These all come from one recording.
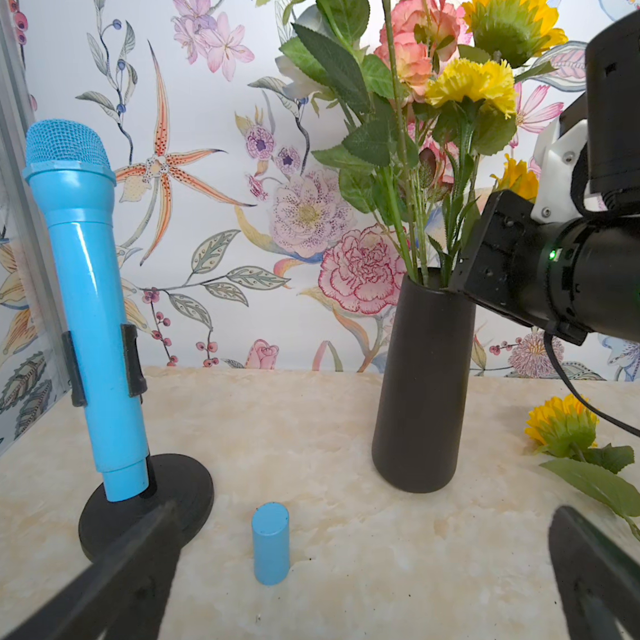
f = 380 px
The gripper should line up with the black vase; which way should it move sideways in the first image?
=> right
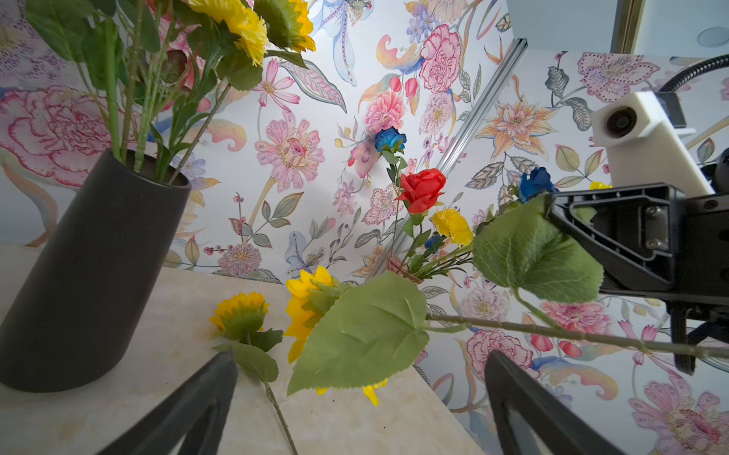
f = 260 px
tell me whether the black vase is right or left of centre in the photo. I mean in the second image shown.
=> left
